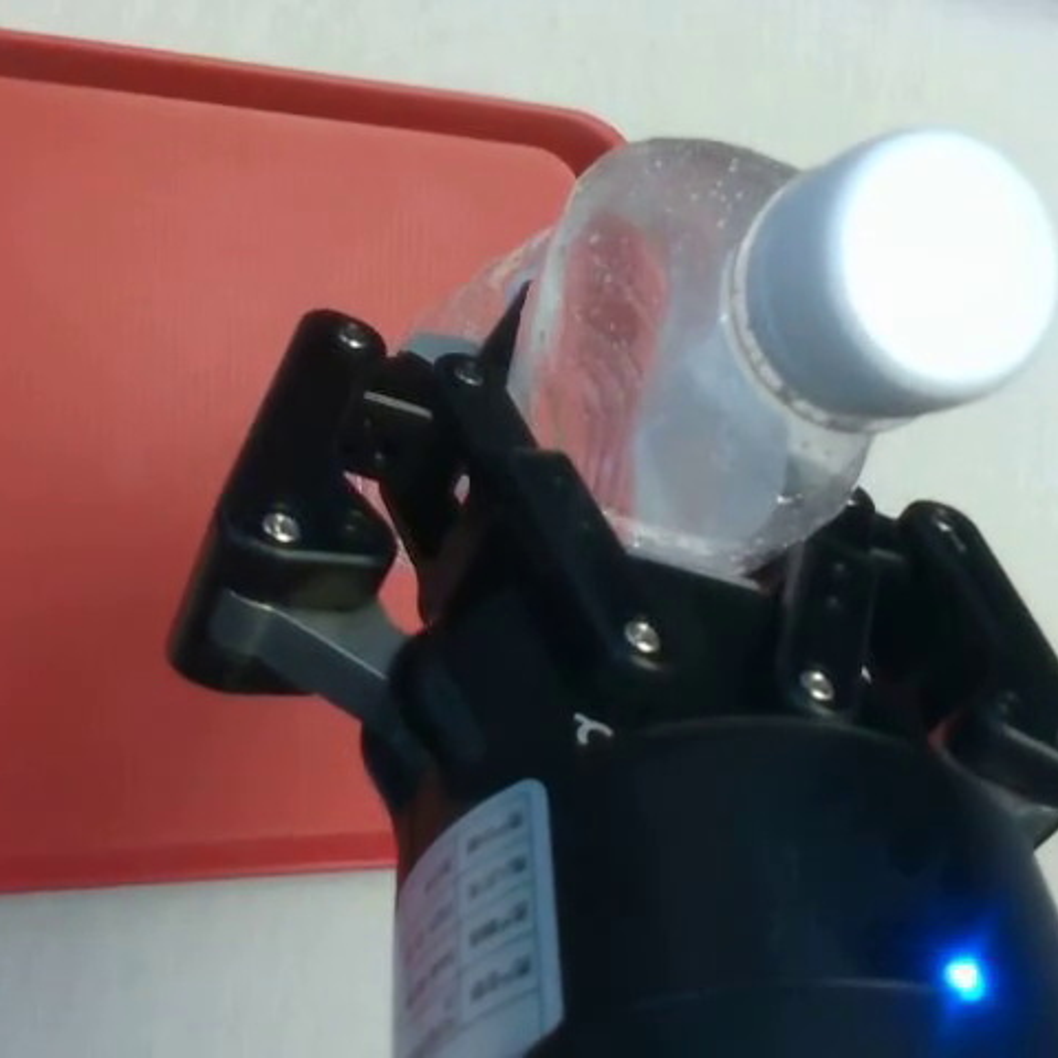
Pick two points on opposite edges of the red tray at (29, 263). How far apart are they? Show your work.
Real size ≈ 26.1 cm
Edges: (171, 58), (171, 878)
Size in pixels = 878 − 58 = 820 px
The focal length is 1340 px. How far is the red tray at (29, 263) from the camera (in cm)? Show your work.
Distance from the camera = focal length × real size / size in pixels = 1340 × 26.1 / 820 = 42.7 cm
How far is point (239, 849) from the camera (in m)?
0.436
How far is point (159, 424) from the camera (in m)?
0.435
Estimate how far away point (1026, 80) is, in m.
0.553
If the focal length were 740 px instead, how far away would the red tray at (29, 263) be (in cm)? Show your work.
Distance from the camera = focal length × real size / size in pixels = 740 × 26.1 / 820 = 23.6 cm
